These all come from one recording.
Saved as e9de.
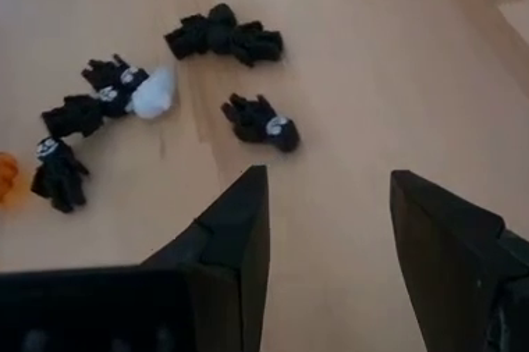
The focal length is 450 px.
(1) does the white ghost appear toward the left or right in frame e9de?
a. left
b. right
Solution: a. left
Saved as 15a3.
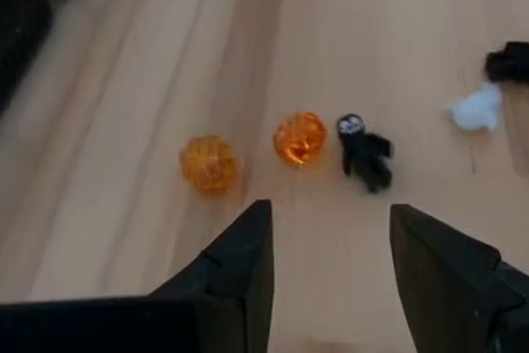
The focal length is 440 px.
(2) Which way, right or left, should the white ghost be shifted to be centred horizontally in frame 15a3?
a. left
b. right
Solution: a. left
